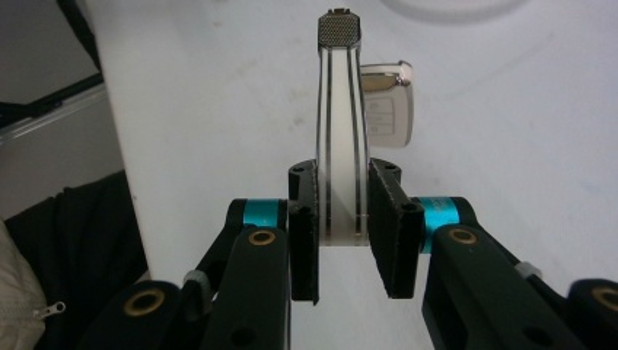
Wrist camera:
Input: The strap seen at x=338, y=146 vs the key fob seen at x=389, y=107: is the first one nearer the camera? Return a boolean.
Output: true
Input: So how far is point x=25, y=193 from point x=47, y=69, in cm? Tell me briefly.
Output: Roughly 62.7 cm.
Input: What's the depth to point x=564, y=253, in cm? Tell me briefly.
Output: Point x=564, y=253 sits about 19.4 cm away.
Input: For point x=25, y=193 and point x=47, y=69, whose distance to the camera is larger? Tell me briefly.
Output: The farther one is point x=47, y=69.
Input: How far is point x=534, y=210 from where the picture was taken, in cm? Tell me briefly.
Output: 20.9 cm, roughly.
